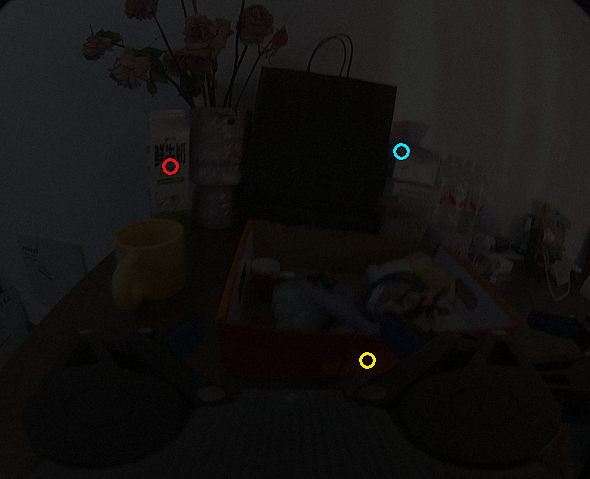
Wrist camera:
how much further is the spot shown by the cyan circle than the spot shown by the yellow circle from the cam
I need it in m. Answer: 0.222
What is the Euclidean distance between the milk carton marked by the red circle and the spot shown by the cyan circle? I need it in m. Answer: 0.413
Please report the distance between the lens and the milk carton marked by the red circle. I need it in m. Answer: 0.438
